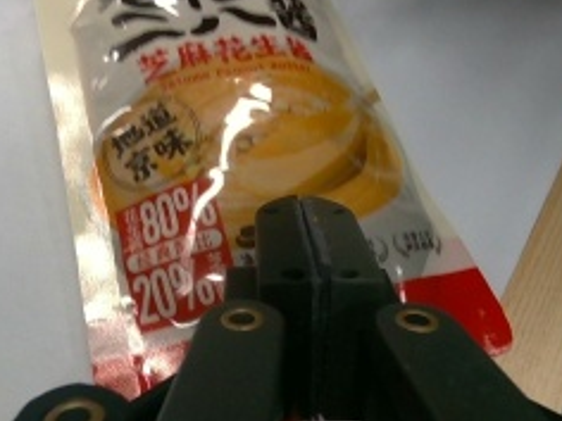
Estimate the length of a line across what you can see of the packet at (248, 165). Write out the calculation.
True size: about 8.6 cm
Edge pixels: (67, 194), (399, 142)
Apparent size = sqrt((399 - 67)^2 + (194 - 142)^2) = 336 px
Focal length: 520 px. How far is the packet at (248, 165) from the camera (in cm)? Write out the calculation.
Depth = focal length * true size / apparent size = 520 * 8.6 / 336 = 13.3 cm
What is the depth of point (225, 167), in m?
0.120
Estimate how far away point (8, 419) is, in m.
0.104
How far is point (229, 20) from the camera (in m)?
0.139
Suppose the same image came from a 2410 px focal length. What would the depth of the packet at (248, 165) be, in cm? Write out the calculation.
Depth = focal length * true size / apparent size = 2410 * 8.6 / 336 = 61.7 cm
